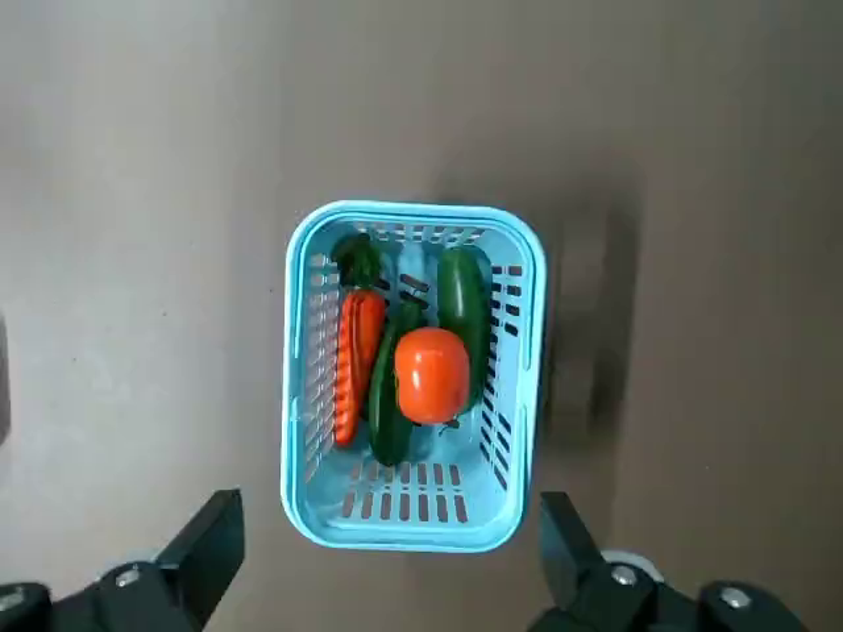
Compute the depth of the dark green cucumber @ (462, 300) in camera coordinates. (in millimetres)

504

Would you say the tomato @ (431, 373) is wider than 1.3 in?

yes

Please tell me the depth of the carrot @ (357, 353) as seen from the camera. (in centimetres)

50.8

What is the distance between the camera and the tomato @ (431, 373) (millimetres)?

446

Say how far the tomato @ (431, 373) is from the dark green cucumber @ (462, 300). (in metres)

0.093

